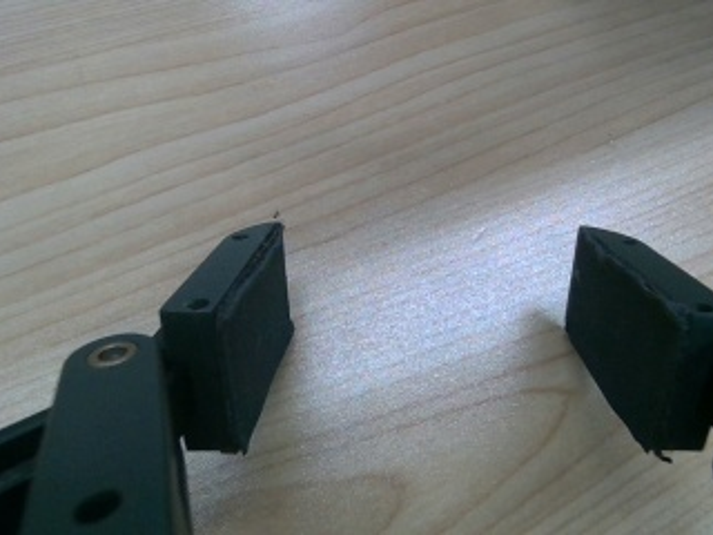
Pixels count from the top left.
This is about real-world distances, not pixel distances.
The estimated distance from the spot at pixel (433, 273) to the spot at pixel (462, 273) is 7 mm.
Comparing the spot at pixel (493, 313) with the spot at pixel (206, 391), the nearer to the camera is the spot at pixel (206, 391).
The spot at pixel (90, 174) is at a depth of 130 mm.
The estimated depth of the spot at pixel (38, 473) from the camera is 52 mm.
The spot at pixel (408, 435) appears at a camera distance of 98 mm.
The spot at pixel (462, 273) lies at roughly 114 mm from the camera.
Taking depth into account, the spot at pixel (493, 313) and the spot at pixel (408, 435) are 34 mm apart.
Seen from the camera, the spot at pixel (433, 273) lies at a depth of 114 mm.
